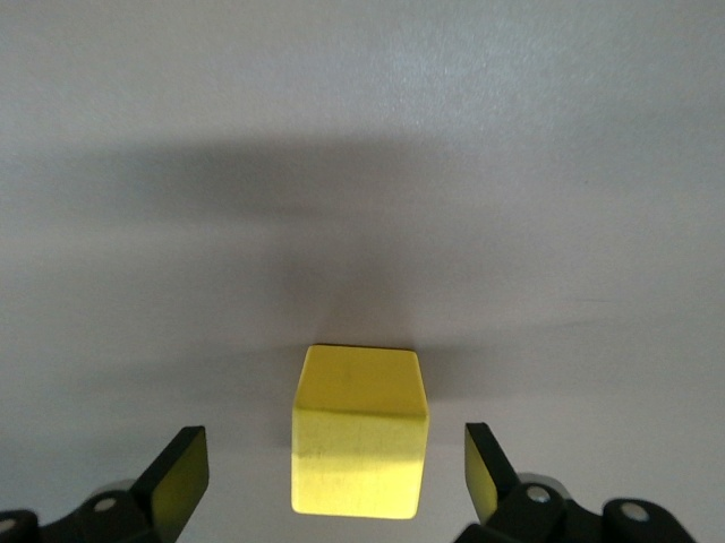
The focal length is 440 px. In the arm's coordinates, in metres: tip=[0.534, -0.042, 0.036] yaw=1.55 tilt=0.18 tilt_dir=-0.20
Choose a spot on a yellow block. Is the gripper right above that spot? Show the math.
Yellow block: pixel (360, 406)
Where the gripper would land: (336, 432)
Offset right in the image ≈ 0.010 m
Offset up in the image ≈ 0.015 m
Image right, in the arm's axes = (cos(yaw), sin(yaw)) = (cos(1.55), sin(1.55)) = (0.021, 1.000)
Image up, in the arm's axes = (-sin(yaw), cos(yaw)) = (-1.000, 0.021)
Move = offset right × image right + offset up × image up = 0.010 × (0.021, 1.000) + 0.015 × (-1.000, 0.021) = (-0.015, 0.010) m
Target = tip + move = (0.534, -0.042) + (-0.015, 0.010) = (0.519, -0.032) m
Length of the move = √((-0.015)² + 0.010²) = 0.018 m
Lined up (within 0.02 m)? 0.018 < 0.02, so yes
